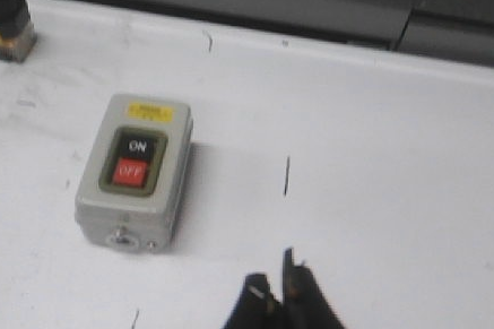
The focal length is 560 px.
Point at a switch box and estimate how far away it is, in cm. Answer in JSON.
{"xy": [131, 183], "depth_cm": 33.6}
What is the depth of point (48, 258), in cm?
35.6
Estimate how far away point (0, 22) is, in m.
0.423
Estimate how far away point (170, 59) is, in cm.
48.0
